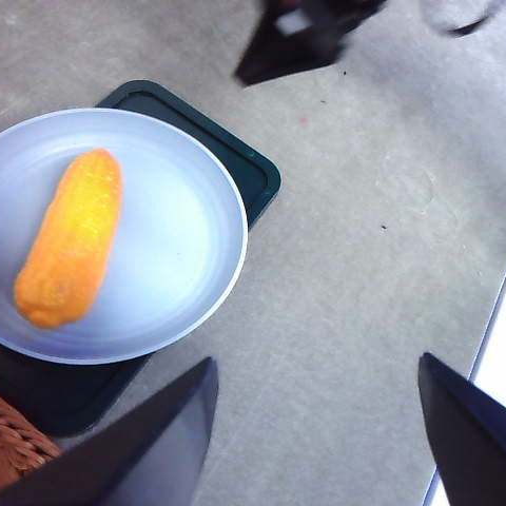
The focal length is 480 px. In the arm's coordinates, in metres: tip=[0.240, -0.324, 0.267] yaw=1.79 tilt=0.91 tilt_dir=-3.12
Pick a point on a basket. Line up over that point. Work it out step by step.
Basket: pixel (2, 453)
Spot straight below the gripper: (234, 472)
Offset right in the image ≈ -0.128 m
Offset up in the image ≈ 0.001 m
Image right, in the arm's axes = (cos(yaw), sin(yaw)) = (cos(1.79), sin(1.79)) = (-0.217, 0.976)
Image up, in the arm's axes = (-sin(yaw), cos(yaw)) = (-0.976, -0.217)
Move = offset right · image right + offset up · image up = -0.128 · (-0.217, 0.976) + 0.001 · (-0.976, -0.217) = (0.027, -0.125) m
New position = tip + move = (0.240, -0.324) + (0.027, -0.125) = (0.267, -0.449) m
Length of the move = √(0.027² + (-0.125)²) = 0.128 m
Lined up already (within 0.02 m)? 0.128 ≥ 0.02, so no
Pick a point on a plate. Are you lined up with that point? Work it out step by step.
Plate: pixel (176, 244)
Spot straight below the gripper: (234, 472)
Offset right in the image ≈ -0.061 m
Offset up in the image ≈ 0.161 m
Image right, in the arm's axes = (cos(yaw), sin(yaw)) = (cos(1.79), sin(1.79)) = (-0.217, 0.976)
Image up, in the arm's axes = (-sin(yaw), cos(yaw)) = (-0.976, -0.217)
Move = offset right · image right + offset up · image up = -0.061 · (-0.217, 0.976) + 0.161 · (-0.976, -0.217) = (-0.144, -0.094) m
New position = tip + move = (0.240, -0.324) + (-0.144, -0.094) = (0.096, -0.418) m
Length of the move = √((-0.144)² + (-0.094)²) = 0.172 m
Lined up (within 0.02 m)? 0.172 ≥ 0.02, so no
